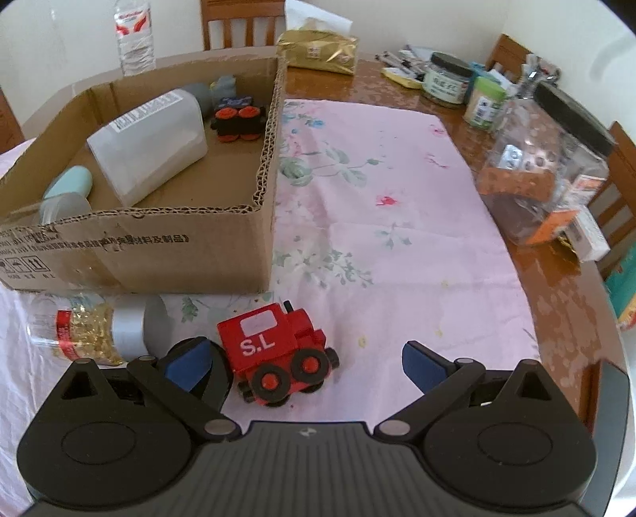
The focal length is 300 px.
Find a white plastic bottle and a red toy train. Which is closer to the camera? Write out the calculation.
White plastic bottle: pixel (135, 49), depth ≈ 31.4 cm
Red toy train: pixel (277, 354), depth ≈ 14.0 cm
Comparison: 14.0 < 31.4
Answer: red toy train
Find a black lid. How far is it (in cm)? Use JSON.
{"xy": [447, 61], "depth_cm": 31.5}
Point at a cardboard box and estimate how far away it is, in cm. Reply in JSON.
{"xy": [199, 234], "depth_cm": 12.8}
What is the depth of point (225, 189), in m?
0.213
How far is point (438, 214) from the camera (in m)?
0.237
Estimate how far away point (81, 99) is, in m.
0.226
